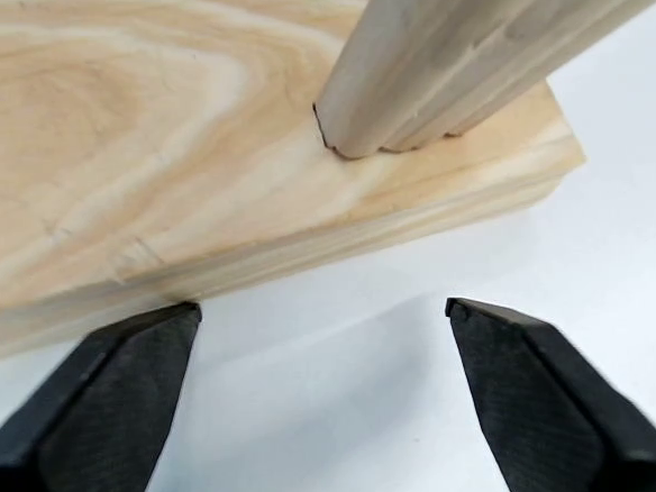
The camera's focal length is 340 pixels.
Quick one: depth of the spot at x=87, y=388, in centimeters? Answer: 5.6 cm
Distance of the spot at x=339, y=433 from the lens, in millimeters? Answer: 95 mm
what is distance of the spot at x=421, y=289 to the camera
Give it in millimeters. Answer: 116 mm
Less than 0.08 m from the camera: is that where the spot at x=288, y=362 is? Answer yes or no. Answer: no
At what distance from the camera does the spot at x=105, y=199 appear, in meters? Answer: 0.076 m
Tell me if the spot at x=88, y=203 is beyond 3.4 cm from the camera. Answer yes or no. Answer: yes
